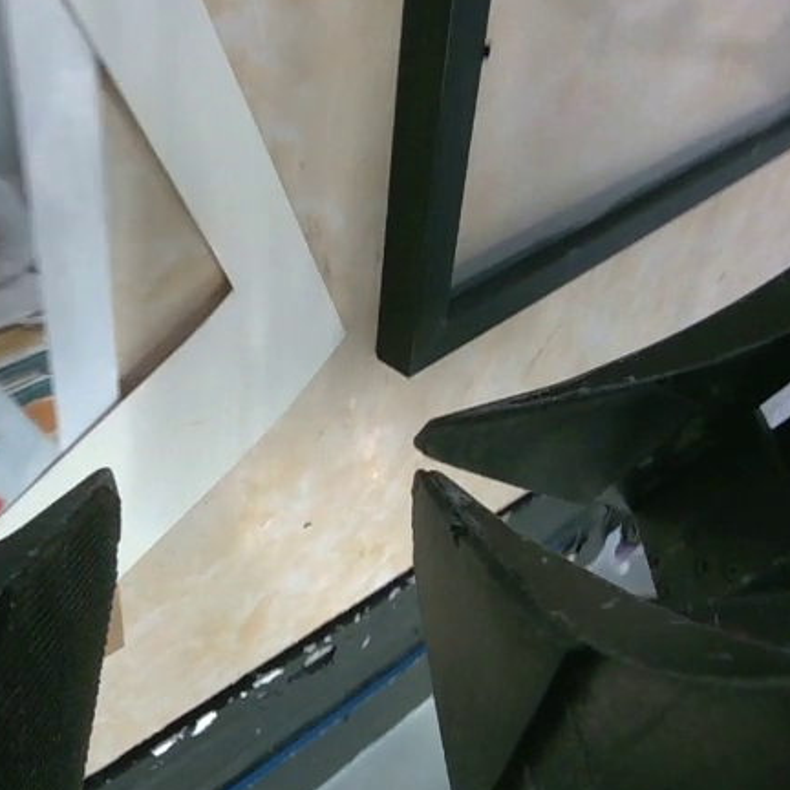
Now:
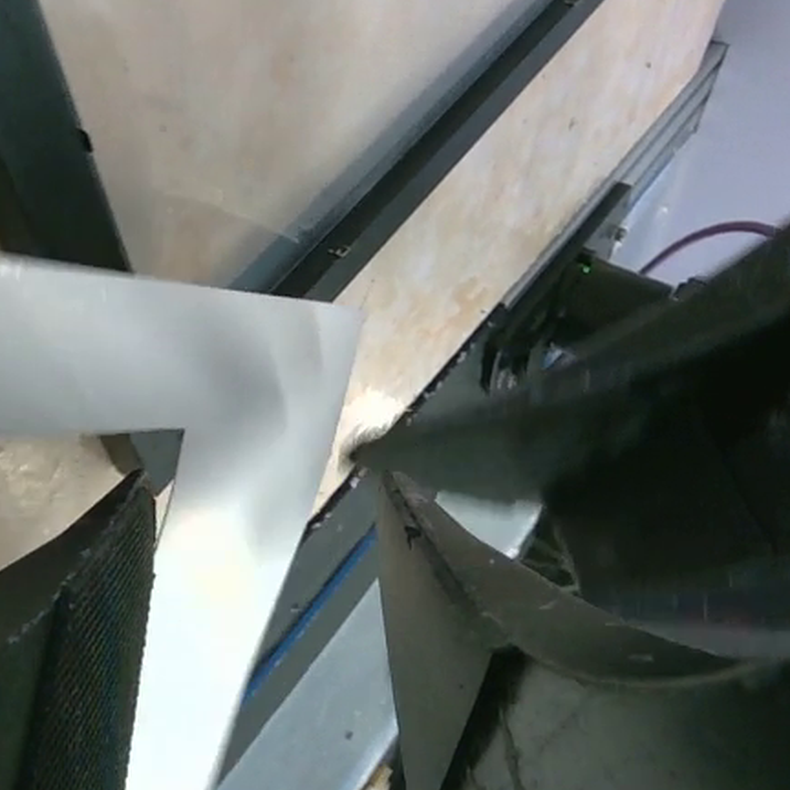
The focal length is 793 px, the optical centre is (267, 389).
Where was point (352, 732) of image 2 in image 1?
out of view
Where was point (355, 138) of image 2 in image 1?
[586, 180]
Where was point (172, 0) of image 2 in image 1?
[526, 12]
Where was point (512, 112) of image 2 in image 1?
[684, 234]
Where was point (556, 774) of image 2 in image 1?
on the gripper
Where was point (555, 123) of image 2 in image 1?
[710, 266]
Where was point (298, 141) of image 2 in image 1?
[555, 159]
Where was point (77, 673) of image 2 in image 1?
on the gripper
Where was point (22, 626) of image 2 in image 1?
on the gripper
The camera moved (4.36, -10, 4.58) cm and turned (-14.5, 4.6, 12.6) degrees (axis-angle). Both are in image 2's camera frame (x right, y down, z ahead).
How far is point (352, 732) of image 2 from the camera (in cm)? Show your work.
Same point in image 1: out of view, so can't triangulate
Depth by eye ≈ 61.1 cm
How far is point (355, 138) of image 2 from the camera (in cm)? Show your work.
Same point in image 1: (586, 180)
Lens distortion: small
Without the rotation = (586, 180) rotated by (14.5, -4.6, -12.6) degrees = (466, -111)
Shift in y = -111 − 138 = -249 px
Pixels from centre = -111 − 389 = -500 px
Depth = (focal length × move down − pixels from centre × move ahead) / shift = (793 × (-10) − (-500) × 4.58) / (-249) = (-7930 − (-2290)) / (-249) = -5640 / (-249) = 22.7 cm
